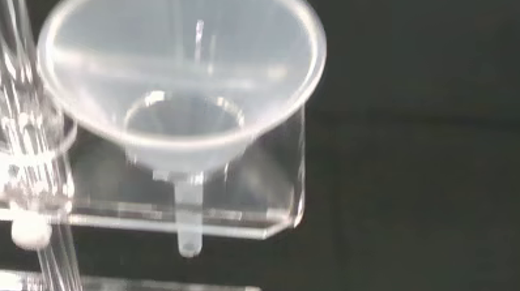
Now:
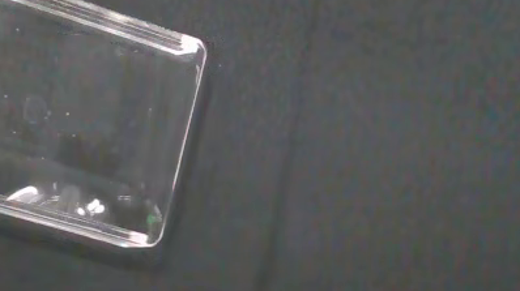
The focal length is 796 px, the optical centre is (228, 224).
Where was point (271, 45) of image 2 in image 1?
[312, 279]
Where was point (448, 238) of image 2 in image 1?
out of view
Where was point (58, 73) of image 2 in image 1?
out of view
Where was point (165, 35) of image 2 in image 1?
out of view
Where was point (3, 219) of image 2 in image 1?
out of view
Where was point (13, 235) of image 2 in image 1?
out of view
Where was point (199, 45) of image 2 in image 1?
out of view
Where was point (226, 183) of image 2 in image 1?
out of view
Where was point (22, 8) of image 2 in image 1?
out of view
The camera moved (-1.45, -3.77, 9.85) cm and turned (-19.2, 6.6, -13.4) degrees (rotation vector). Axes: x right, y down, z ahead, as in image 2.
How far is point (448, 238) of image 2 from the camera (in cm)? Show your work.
In image 1: out of view, so can't triangulate
Depth by eye ≈ 36.3 cm
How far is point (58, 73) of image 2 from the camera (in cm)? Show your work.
In image 1: out of view, so can't triangulate
Depth by eye ≈ 33.3 cm
